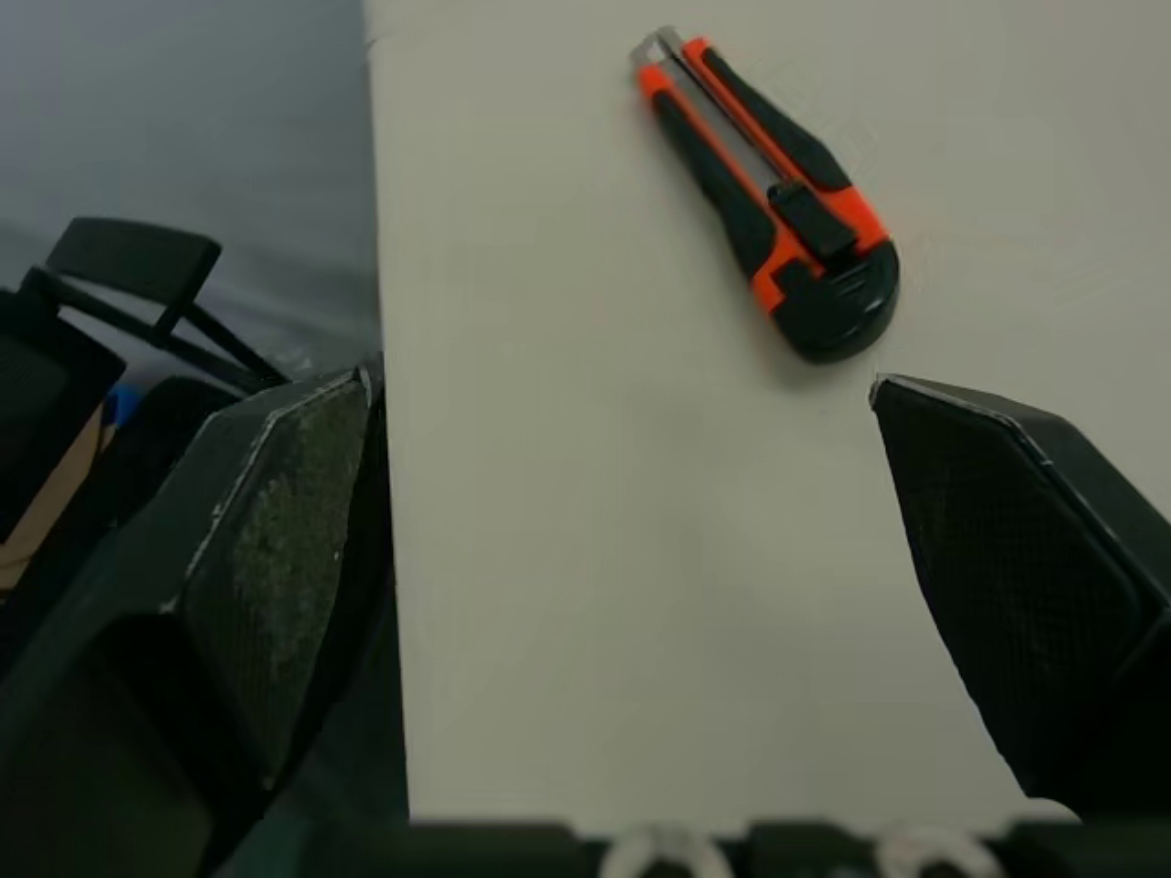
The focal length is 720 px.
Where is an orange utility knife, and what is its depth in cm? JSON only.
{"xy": [811, 246], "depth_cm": 20.3}
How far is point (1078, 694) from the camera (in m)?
0.061
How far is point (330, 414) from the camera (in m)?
0.083
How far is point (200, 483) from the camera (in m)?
0.063
